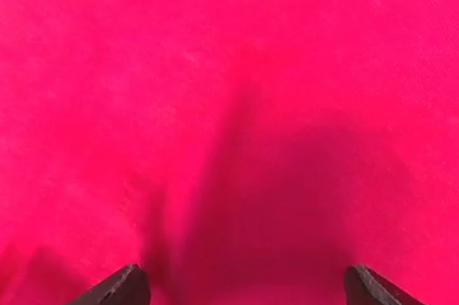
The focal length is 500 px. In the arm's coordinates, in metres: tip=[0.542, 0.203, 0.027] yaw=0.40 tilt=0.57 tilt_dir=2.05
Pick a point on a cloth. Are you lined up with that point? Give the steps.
Cloth: at (248, 99)
Spot straight below the gripper: (244, 274)
Error right in the image ≈ 0.001 m
Error up in the image ≈ 0.052 m
Image right, in the arm's axes = (cos(yaw), sin(yaw)) = (cos(0.40), sin(0.40)) = (0.921, 0.389)
Image up, in the arm's axes = (-sin(yaw), cos(yaw)) = (-0.389, 0.921)
Move = error right · image right + error up · image up = 0.001 · (0.921, 0.389) + 0.052 · (-0.389, 0.921) = (-0.019, 0.048) m
Goal = tip + move = (0.542, 0.203) + (-0.019, 0.048) = (0.523, 0.251) m
Distance to move = √((-0.019)² + 0.048²) = 0.052 m
Lined up (within 0.02 m)? 0.052 ≥ 0.02, so no
